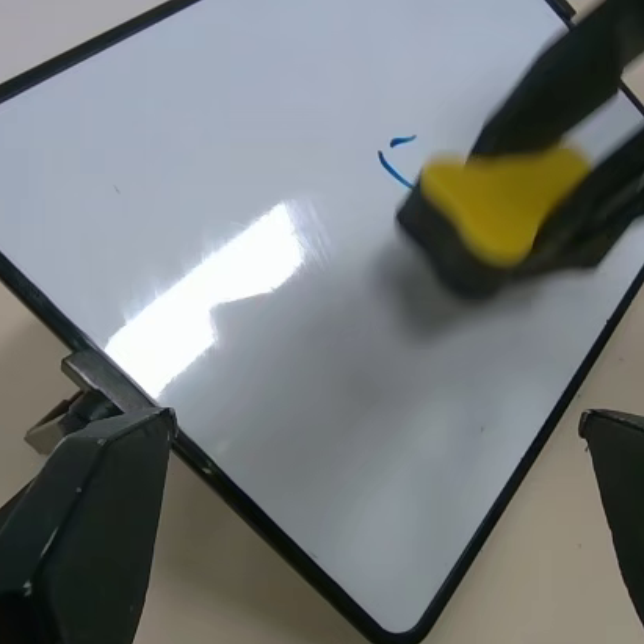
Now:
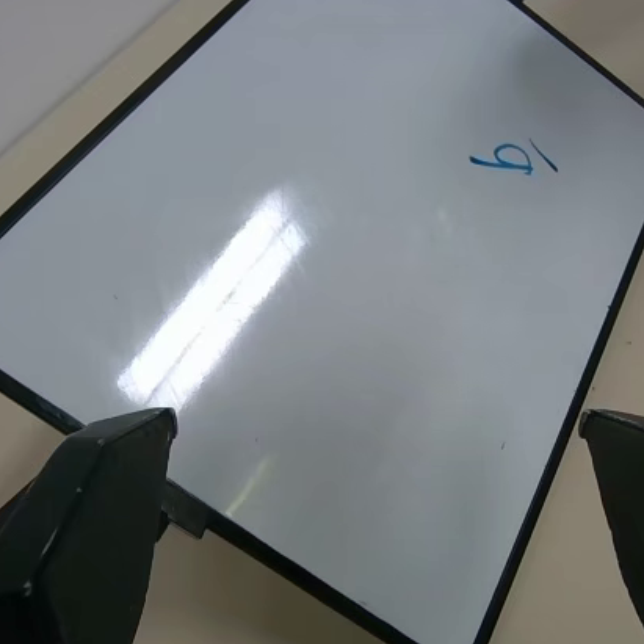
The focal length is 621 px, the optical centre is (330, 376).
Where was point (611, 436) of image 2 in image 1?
on the gripper
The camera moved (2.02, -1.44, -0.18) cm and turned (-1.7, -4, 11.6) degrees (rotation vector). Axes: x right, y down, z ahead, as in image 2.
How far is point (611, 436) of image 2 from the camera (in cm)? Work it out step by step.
In image 1: it moves with the camera, so can't triangulate
Depth ≈ 9.8 cm
